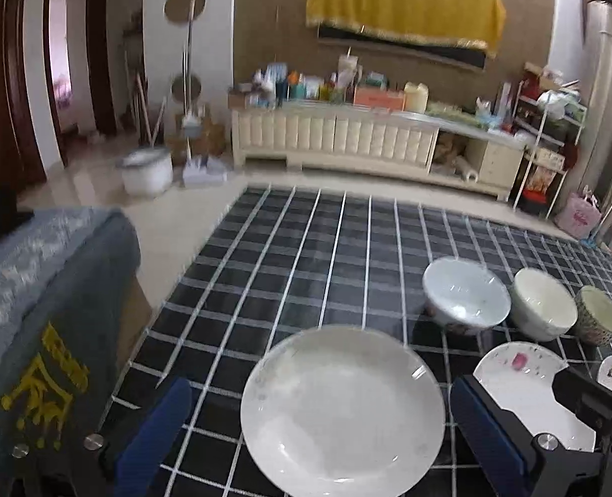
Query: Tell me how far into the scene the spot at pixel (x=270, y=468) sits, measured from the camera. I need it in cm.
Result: 19.2 centimetres
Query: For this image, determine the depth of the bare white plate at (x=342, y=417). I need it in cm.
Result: 24.7 centimetres
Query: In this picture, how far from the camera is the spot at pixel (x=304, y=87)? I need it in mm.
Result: 1496 millimetres
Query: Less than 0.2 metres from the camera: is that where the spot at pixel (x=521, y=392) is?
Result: no
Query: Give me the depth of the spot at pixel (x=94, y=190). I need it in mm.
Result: 1646 millimetres
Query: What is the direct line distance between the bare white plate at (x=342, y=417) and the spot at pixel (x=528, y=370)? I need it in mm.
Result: 232 millimetres
